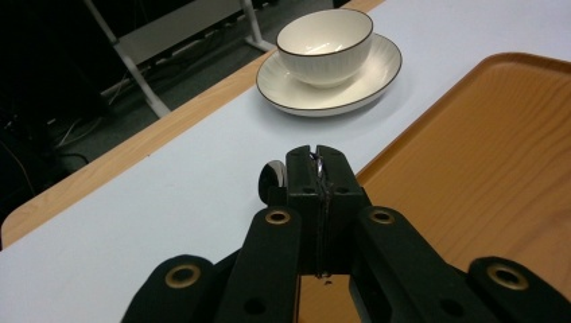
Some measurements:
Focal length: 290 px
Of the two, the surface at <147, 28> and the surface at <539, 152>, the one nearest the camera is the surface at <539, 152>.
Of the two, the surface at <77, 141> and the surface at <525, 57>, the farther is the surface at <77, 141>.
Along the camera's viewing axis, the surface at <342, 97> is 36cm out.
The surface at <342, 97> and the surface at <212, 210> are 20cm apart.
The z-distance from the camera to the surface at <214, 170> is 33cm.
Along the camera's viewing axis, the surface at <212, 210> is 30cm out.
